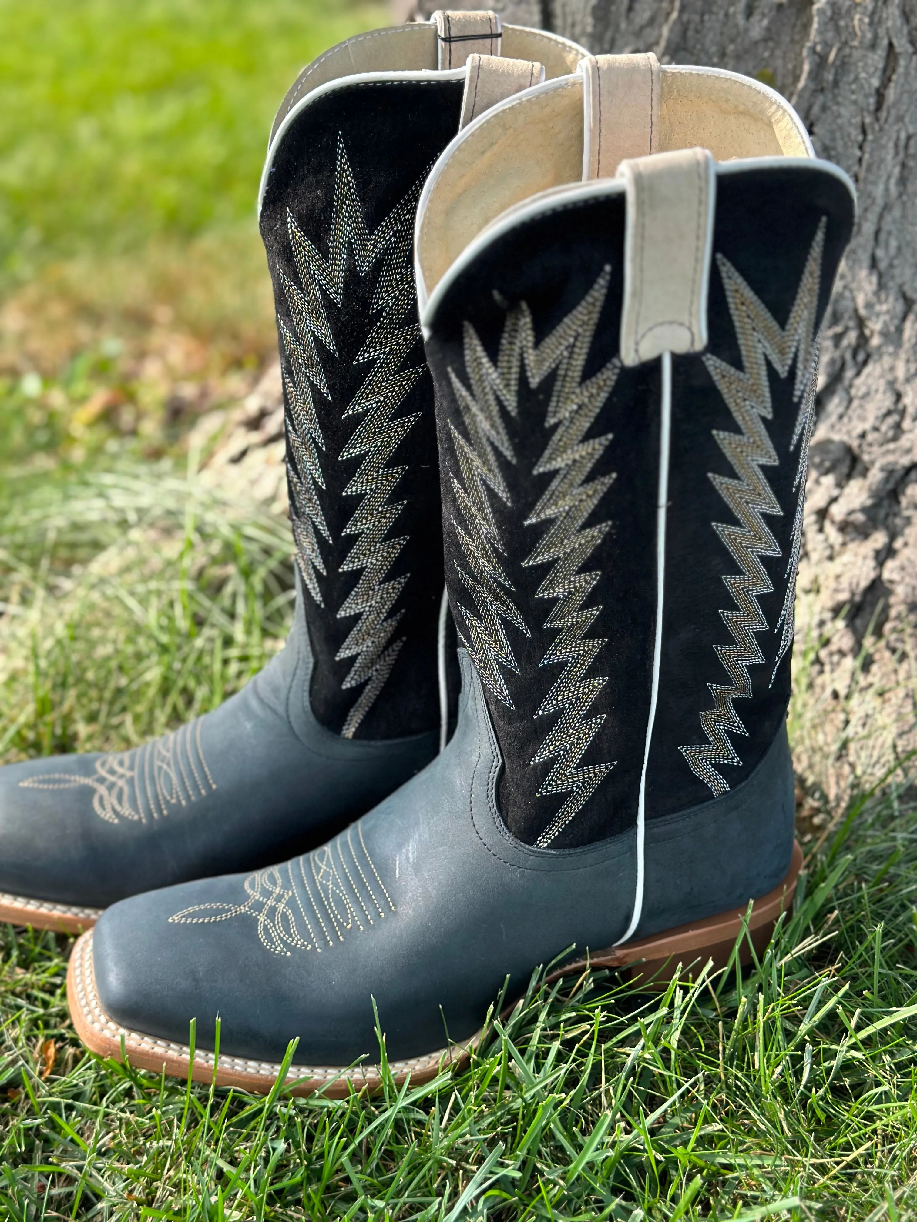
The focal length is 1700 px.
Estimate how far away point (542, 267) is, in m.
0.52
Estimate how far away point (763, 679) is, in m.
0.60
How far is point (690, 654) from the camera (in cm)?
58.2
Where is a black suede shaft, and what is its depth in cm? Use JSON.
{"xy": [603, 500], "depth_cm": 54.9}
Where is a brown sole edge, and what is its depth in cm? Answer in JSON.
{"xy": [422, 1070], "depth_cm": 61.1}
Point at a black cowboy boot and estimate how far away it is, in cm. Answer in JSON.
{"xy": [553, 607], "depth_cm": 56.9}
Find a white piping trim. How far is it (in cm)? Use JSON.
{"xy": [659, 636], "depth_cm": 57.5}
